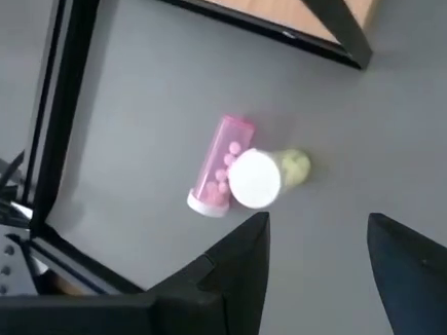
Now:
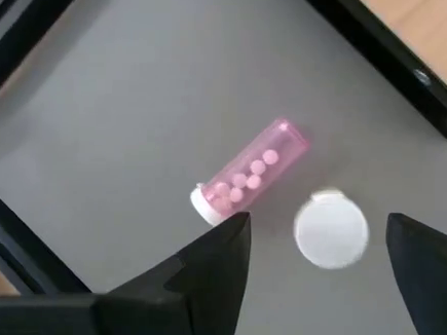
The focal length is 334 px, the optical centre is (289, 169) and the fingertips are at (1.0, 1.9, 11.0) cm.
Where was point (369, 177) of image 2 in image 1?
[311, 129]
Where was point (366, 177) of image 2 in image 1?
[309, 130]
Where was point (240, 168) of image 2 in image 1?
[214, 165]
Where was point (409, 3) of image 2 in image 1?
out of view
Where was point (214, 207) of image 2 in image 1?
[204, 201]
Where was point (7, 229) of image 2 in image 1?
[99, 275]
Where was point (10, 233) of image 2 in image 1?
[101, 277]
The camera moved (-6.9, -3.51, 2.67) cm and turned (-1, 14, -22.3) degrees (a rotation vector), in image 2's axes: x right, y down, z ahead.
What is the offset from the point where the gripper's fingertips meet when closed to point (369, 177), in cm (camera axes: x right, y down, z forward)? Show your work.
Match in image 1: (311, 129)
Lens distortion: small
Without the rotation = (311, 129) rotated by (1, -14, 22.3) degrees = (246, 118)
Disparity in x = 246 - 369 = -123 px
Pixels from centre = 246 - 289 = -43 px
Depth = (focal length × move right - pixels from centre × move ahead) / disparity = (334 × (-6.9) - (-43) × 2.67) / (-123) = (-2304.6 - (-114.81)) / (-123) = -2189.79 / (-123) = 17.8 cm
Right of the camera = (x - centre x) × depth / focal length = (369 - 289) × 17.8 / 334 = 4.3 cm
Down from the camera = (y - centre y) × depth / focal length = (177 - 169) × 17.8 / 334 = 0.4 cm
From the fingertips = (right, down, depth) - fingertips = (4.3, 0.4, 17.8) - (1.0, 1.9, 11.0) = (3.3, -1.5, 6.8) cm
If I closed now, would that point be between the fingertips? no
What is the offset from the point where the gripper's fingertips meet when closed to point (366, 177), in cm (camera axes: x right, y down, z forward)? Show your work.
Match in image 1: (309, 130)
Lens distortion: small
Without the rotation = (309, 130) rotated by (1, -14, 22.3) degrees = (243, 119)
Disparity in x = 243 - 366 = -123 px
Pixels from centre = 243 - 289 = -46 px
Depth = (focal length × move right - pixels from centre × move ahead) / disparity = (334 × (-6.9) - (-46) × 2.67) / (-123) = (-2304.6 - (-122.82)) / (-123) = -2181.78 / (-123) = 17.7 cm
Right of the camera = (x - centre x) × depth / focal length = (366 - 289) × 17.7 / 334 = 4.1 cm
Down from the camera = (y - centre y) × depth / focal length = (177 - 169) × 17.7 / 334 = 0.4 cm
From the fingertips = (right, down, depth) - fingertips = (4.1, 0.4, 17.7) - (1.0, 1.9, 11.0) = (3.1, -1.5, 6.7) cm
If I closed now, would that point be between the fingertips? no
